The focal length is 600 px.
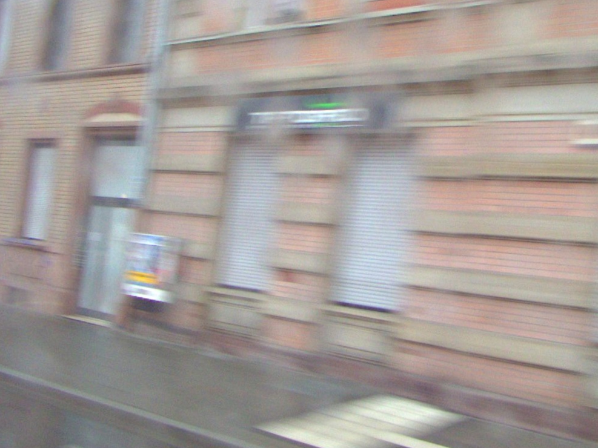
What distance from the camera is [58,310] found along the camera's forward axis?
1200cm

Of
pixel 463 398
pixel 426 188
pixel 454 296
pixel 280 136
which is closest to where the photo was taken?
pixel 463 398

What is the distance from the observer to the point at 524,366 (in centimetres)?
632

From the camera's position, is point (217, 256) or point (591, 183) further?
point (217, 256)

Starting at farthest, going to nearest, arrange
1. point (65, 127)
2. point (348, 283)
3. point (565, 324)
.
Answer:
1. point (65, 127)
2. point (348, 283)
3. point (565, 324)

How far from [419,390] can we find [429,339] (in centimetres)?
62

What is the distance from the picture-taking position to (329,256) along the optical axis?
8.48m

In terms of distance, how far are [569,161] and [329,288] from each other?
12.1 feet

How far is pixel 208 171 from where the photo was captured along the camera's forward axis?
33.1 feet

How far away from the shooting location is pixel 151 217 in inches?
428

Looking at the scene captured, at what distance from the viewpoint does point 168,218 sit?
1059 centimetres

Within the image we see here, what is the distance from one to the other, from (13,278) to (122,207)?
10.4 ft

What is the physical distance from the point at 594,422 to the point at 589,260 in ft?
5.59

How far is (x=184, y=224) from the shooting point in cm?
1033

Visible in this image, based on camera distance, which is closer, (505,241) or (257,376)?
(505,241)

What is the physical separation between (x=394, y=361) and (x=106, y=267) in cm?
651

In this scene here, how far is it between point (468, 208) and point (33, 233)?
9.63 m

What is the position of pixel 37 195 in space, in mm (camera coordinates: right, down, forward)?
(-5267, -505, 13470)

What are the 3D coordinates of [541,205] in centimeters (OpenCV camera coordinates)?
(273, -22, 650)

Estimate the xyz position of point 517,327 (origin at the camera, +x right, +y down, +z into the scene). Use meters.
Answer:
(2.48, 1.12, 6.45)

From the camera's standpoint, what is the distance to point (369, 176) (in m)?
8.53

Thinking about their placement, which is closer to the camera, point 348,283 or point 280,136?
point 348,283

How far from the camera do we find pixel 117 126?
1177 cm
